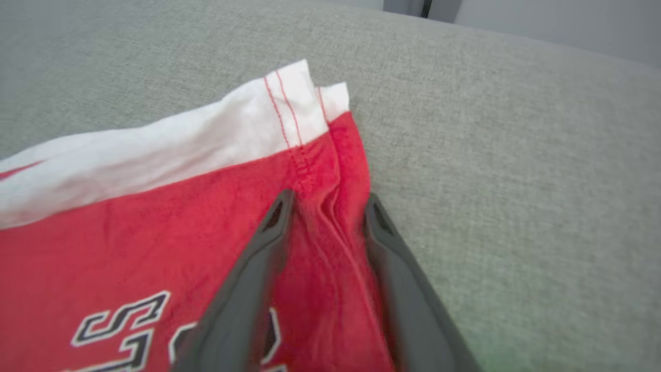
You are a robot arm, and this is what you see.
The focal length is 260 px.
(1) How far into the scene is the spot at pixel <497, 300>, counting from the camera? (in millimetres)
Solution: 79 millimetres
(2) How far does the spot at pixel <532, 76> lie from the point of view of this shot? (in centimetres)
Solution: 11.6 centimetres
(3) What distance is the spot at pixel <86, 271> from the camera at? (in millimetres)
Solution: 84 millimetres
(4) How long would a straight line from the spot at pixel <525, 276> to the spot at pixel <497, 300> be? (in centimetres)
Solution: 1.3 centimetres
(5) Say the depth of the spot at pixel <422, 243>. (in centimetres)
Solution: 8.7 centimetres
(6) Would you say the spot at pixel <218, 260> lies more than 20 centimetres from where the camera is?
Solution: nope
